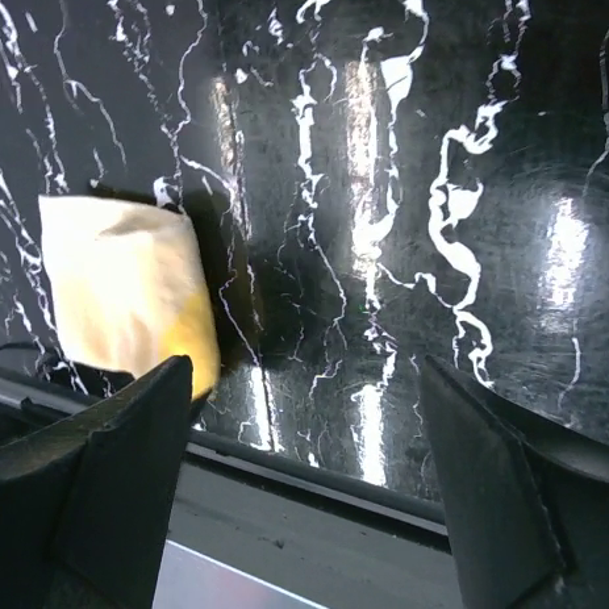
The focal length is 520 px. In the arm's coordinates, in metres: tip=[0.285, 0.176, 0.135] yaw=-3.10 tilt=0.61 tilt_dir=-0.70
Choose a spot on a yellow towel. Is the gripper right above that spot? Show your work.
Yellow towel: at (122, 259)
Going straight down, the gripper lands at: (425, 231)
Error right in the picture ≈ -0.168 m
Error up in the picture ≈ -0.032 m
Picture right, in the arm's axes = (cos(yaw), sin(yaw)) = (cos(-3.10), sin(-3.10)) = (-0.999, -0.042)
Picture up, in the arm's axes = (-sin(yaw), cos(yaw)) = (0.042, -0.999)
Move = error right × picture right + error up × picture up = -0.168 × (-0.999, -0.042) + (-0.032) × (0.042, -0.999) = (0.166, 0.039) m
New position = tip + move = (0.285, 0.176) + (0.166, 0.039) = (0.451, 0.215) m
Length of the move = √(0.166² + 0.039²) = 0.171 m
Lined up (within 0.02 m)? 0.171 ≥ 0.02, so no
